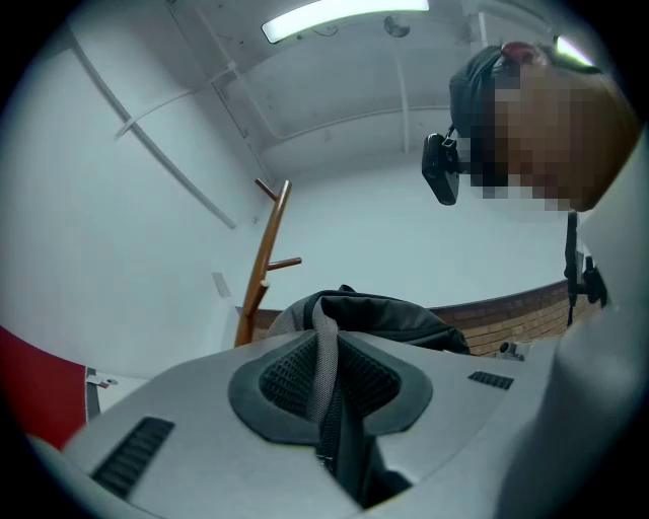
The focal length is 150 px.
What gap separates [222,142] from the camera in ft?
3.700

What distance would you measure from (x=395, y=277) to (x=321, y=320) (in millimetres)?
928

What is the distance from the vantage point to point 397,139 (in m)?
1.335

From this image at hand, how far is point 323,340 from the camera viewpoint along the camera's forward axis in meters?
0.100

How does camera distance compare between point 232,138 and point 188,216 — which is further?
point 232,138

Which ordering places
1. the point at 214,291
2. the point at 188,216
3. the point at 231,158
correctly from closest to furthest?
1. the point at 188,216
2. the point at 214,291
3. the point at 231,158

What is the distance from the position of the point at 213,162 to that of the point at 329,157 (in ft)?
4.110

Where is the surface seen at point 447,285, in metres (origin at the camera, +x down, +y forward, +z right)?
(0.168, 0.781, 0.750)

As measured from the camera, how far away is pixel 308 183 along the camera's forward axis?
5.401ft

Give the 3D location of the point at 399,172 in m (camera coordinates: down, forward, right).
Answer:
(-0.824, 1.290, 0.722)

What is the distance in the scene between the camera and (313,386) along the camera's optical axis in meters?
0.090

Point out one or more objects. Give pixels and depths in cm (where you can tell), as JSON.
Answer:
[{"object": "coat rack", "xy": [267, 265], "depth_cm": 33.9}, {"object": "grey webbing strap", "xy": [326, 364], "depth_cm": 9.5}, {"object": "bag", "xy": [381, 314]}]

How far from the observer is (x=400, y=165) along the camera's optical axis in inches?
52.25

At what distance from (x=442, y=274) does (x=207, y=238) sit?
1754 millimetres

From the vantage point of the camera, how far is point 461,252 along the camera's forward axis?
0.821 meters

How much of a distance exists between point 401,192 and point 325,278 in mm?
976

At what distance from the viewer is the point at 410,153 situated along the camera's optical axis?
1.365m

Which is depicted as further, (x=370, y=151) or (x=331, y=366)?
(x=370, y=151)
